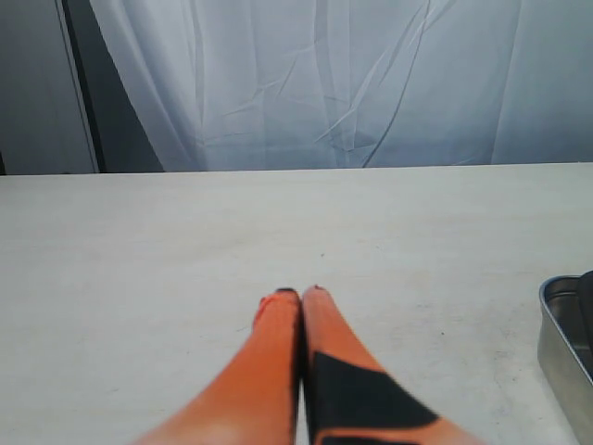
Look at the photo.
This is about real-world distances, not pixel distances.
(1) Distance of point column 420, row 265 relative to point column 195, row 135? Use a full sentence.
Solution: The real-world distance between point column 195, row 135 and point column 420, row 265 is approximately 0.461 m.
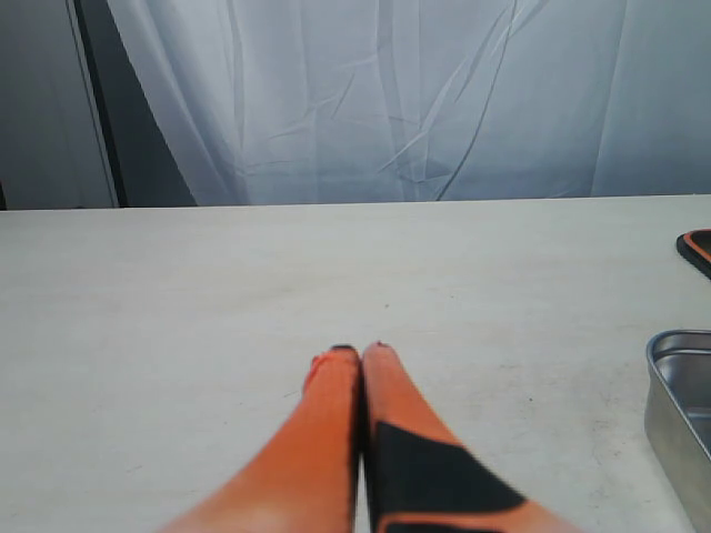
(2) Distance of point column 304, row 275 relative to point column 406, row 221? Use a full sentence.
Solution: The real-world distance between point column 406, row 221 and point column 304, row 275 is approximately 0.168 m.
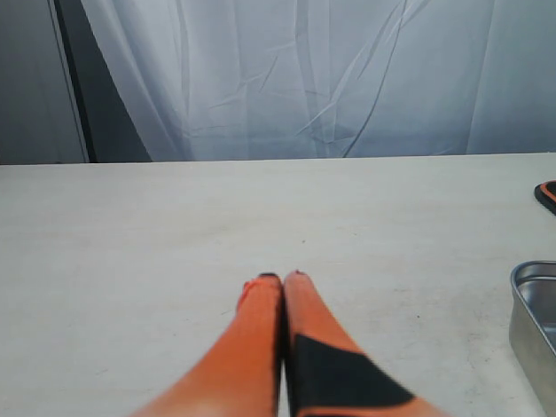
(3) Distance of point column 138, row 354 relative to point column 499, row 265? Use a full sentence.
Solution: The real-world distance between point column 499, row 265 and point column 138, row 354 is approximately 0.361 m.
